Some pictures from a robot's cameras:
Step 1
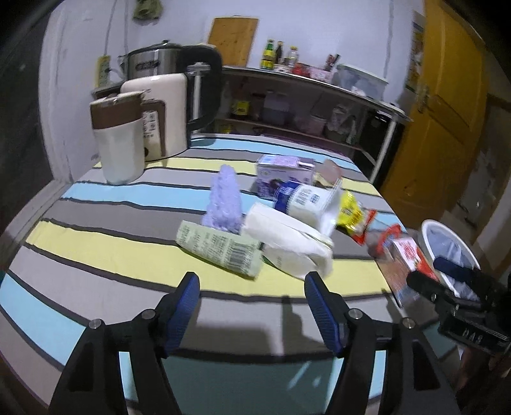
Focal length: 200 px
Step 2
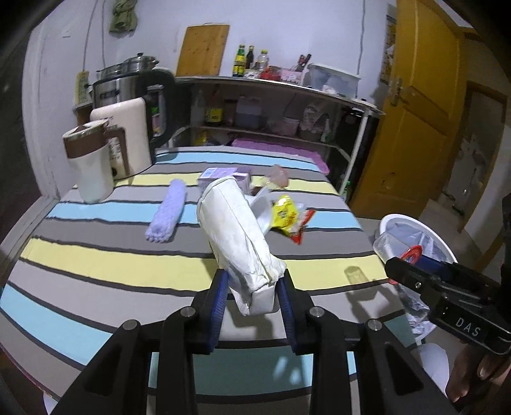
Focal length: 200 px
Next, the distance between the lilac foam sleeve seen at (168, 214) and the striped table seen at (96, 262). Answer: Close to 117mm.
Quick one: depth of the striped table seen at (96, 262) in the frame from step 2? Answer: Approximately 183mm.
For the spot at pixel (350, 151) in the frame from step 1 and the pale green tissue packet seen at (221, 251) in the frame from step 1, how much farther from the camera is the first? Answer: Estimated 1036mm.
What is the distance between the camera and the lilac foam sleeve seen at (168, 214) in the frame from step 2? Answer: The depth is 226mm.
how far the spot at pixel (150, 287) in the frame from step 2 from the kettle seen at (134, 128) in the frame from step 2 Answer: I'd say 306mm.
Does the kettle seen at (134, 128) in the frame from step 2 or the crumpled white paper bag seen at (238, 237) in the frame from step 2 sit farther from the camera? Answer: The kettle is deeper.
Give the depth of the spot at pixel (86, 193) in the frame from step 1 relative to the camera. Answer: I'd estimate 219mm.
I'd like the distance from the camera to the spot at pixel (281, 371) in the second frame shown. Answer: Depth: 131mm.
